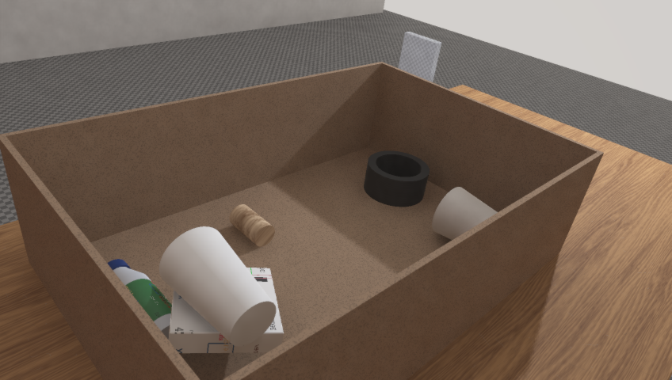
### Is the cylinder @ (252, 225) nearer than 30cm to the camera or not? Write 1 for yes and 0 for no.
0

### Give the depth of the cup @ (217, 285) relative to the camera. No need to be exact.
44cm

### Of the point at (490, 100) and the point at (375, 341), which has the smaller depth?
The point at (375, 341)

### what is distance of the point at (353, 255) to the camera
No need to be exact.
69cm

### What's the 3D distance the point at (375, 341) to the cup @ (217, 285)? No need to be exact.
15cm

